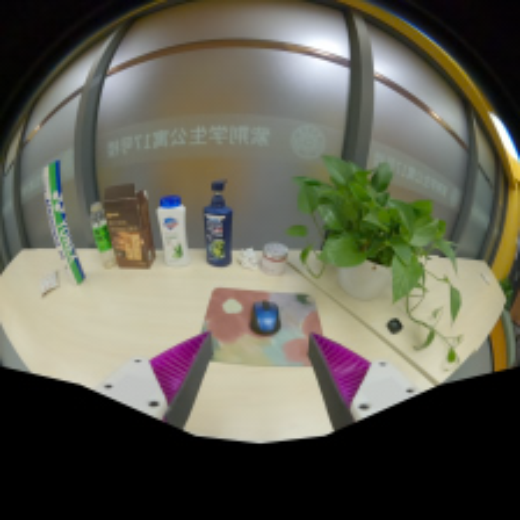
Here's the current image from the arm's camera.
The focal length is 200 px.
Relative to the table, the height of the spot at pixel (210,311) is 0.0 inches.
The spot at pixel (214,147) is 12.7 inches above the table.
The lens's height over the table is 13.8 inches.
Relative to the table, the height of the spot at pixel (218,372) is 0.0 inches.
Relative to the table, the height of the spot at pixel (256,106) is 18.5 inches.
